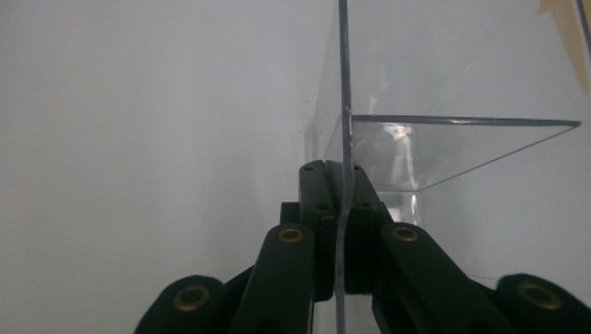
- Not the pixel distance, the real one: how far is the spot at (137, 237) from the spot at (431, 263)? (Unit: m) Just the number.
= 0.143
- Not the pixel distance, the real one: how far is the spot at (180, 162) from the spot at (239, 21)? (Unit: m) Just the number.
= 0.100
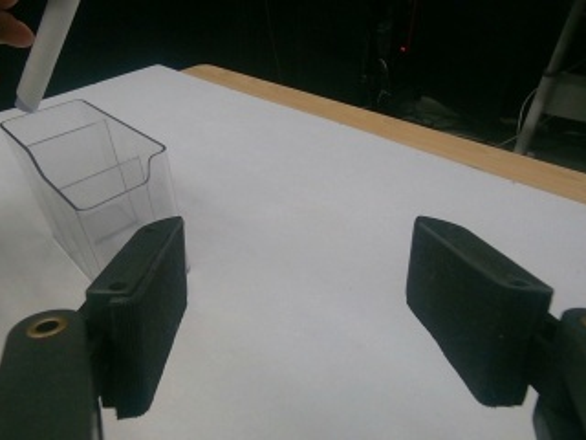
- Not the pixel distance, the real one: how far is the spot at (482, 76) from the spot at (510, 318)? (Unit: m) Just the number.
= 2.080
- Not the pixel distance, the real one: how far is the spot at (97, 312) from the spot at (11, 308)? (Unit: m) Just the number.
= 0.261
